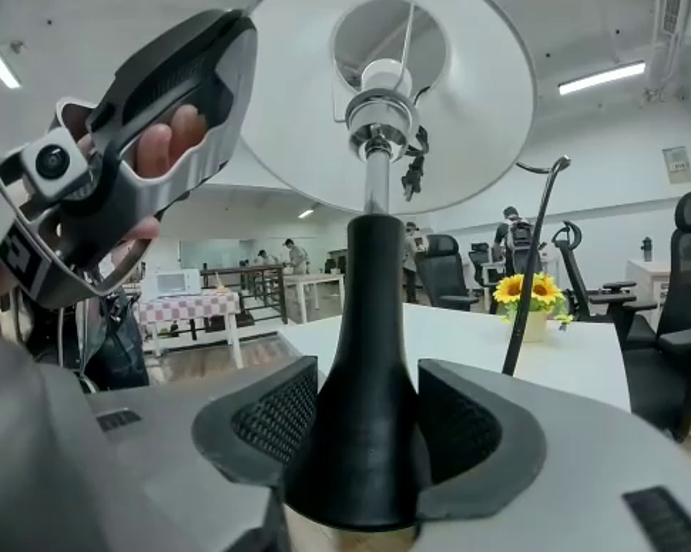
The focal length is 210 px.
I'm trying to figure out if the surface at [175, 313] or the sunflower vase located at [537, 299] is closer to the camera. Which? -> The sunflower vase located at [537, 299].
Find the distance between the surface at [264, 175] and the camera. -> 309.4 centimetres.
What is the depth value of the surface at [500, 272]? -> 327.9 centimetres.
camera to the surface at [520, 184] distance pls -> 294.2 centimetres.
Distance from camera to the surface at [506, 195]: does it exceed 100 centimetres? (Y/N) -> Y.
